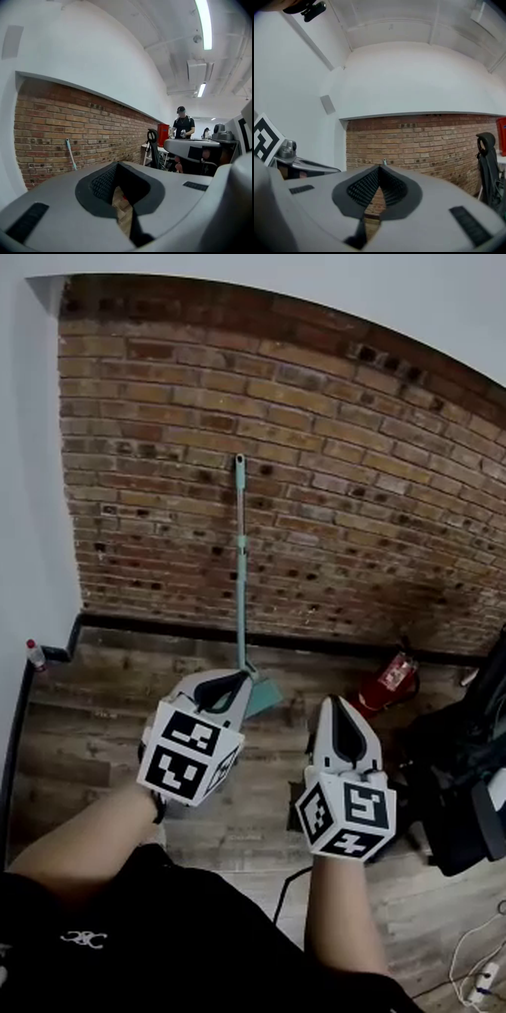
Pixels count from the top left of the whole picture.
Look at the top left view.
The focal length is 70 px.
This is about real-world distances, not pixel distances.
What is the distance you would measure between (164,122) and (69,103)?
2814 millimetres

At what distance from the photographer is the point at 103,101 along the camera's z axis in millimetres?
850

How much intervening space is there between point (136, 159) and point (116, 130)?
2.957ft

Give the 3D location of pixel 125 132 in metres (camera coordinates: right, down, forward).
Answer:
(-0.003, 0.100, 1.204)

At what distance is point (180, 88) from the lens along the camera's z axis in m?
2.856

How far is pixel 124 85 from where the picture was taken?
893 mm

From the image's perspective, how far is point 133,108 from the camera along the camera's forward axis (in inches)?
44.77

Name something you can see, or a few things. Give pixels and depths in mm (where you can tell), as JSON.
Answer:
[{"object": "person", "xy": [181, 123]}, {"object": "mop handle", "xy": [71, 154], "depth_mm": 557}]

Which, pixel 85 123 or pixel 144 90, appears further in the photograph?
pixel 144 90

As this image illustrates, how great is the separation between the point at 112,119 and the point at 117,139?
29.0cm

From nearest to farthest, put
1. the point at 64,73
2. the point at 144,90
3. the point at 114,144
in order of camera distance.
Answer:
1. the point at 64,73
2. the point at 114,144
3. the point at 144,90

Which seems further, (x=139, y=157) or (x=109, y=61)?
(x=139, y=157)

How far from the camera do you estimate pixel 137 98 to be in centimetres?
112.4

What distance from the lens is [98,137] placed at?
0.838 metres

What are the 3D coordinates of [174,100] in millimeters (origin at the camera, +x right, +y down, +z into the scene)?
(2647, -1363, 3673)

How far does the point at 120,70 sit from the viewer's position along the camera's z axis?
2.688 feet

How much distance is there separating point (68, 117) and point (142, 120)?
1334mm

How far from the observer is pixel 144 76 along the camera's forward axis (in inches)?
51.49
